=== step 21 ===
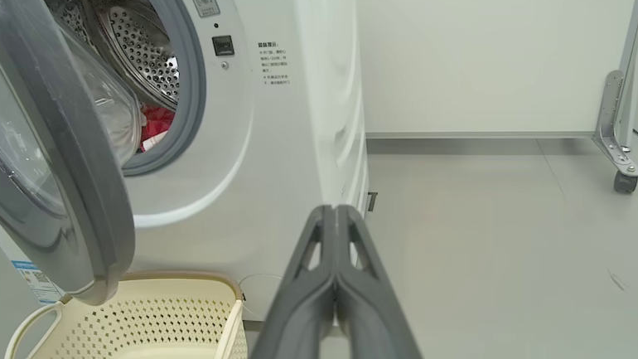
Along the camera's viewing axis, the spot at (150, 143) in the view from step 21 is 51 cm out.
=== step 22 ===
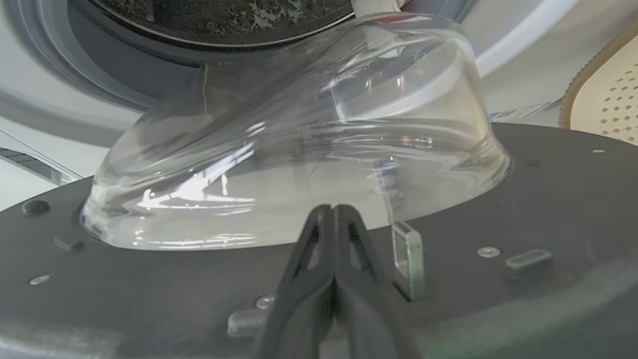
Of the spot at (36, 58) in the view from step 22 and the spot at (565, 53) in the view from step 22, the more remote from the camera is the spot at (565, 53) in the view from step 22.
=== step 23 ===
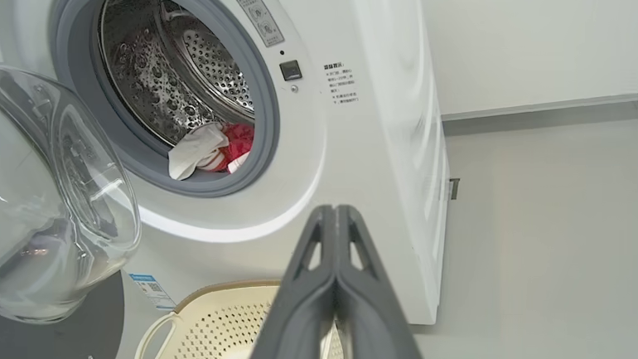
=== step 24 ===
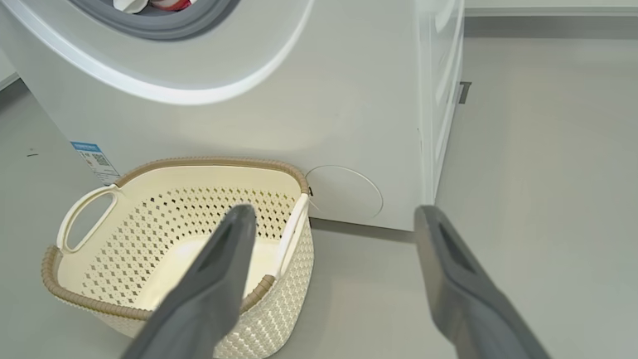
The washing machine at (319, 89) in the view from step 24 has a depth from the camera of 40 cm.
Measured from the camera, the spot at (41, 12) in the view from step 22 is 19 cm away.
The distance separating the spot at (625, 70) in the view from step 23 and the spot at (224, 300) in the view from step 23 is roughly 92 cm.
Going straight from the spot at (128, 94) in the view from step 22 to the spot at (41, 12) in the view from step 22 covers 10 cm.
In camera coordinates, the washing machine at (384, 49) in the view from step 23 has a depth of 43 cm.
